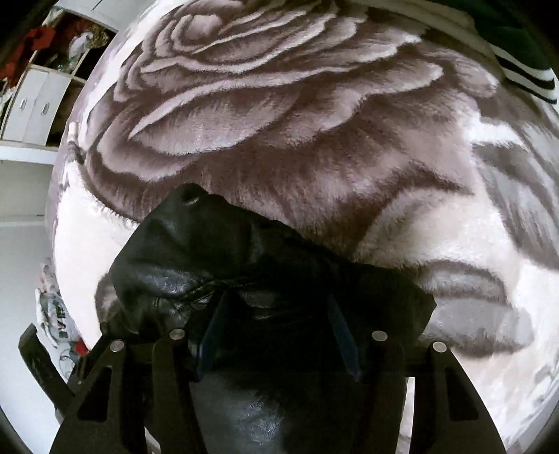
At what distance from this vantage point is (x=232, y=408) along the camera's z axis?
0.08 metres

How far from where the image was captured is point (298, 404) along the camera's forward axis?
0.269ft

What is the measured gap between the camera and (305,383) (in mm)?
88

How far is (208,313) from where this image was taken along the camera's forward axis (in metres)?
0.09

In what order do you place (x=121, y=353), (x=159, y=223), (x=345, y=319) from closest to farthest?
(x=121, y=353) < (x=345, y=319) < (x=159, y=223)

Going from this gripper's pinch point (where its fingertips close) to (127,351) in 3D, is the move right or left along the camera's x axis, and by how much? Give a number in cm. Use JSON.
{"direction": "left", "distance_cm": 5.9}

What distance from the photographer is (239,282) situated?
0.11 m

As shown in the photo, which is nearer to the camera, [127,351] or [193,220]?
[127,351]

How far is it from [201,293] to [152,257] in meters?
0.04

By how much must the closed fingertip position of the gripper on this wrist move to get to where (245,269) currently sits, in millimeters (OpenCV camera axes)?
(-18, -22, -22)

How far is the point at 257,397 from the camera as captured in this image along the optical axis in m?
0.08

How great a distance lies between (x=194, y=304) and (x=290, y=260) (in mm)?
59

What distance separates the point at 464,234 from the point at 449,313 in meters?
0.07

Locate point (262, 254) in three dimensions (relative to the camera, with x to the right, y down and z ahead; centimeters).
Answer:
(-0.8, 0.7, 10.7)

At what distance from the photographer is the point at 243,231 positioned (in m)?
0.11

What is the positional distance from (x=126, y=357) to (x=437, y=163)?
228mm

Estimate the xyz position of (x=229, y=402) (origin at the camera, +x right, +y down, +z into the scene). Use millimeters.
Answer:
(-25, 81, 84)

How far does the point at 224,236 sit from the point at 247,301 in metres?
0.04

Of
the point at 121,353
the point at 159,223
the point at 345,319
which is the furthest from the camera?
the point at 159,223

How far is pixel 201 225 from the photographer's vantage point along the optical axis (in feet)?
0.37

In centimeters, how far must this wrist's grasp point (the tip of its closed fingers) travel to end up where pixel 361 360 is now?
7.2

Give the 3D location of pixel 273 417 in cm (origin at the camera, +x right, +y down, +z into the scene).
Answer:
(-0.3, 8.7, 8.0)

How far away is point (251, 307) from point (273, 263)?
1.16 inches

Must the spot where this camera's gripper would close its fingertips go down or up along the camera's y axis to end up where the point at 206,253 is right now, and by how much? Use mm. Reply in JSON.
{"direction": "up", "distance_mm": 30}

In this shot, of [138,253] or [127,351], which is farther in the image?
[138,253]

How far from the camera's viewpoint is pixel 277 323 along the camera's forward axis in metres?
0.11

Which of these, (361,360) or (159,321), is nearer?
(361,360)
